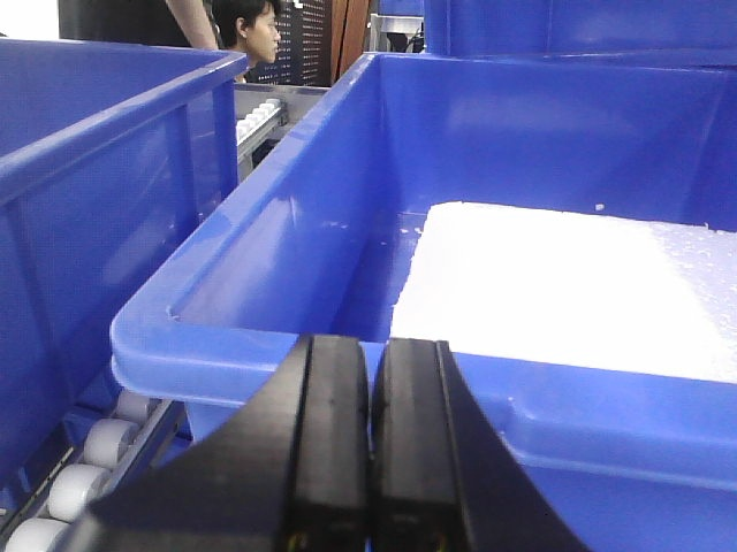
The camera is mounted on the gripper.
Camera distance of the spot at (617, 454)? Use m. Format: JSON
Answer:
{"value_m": 0.122}
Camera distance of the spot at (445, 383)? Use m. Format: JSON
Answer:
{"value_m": 0.098}
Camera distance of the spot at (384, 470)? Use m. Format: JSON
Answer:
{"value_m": 0.077}
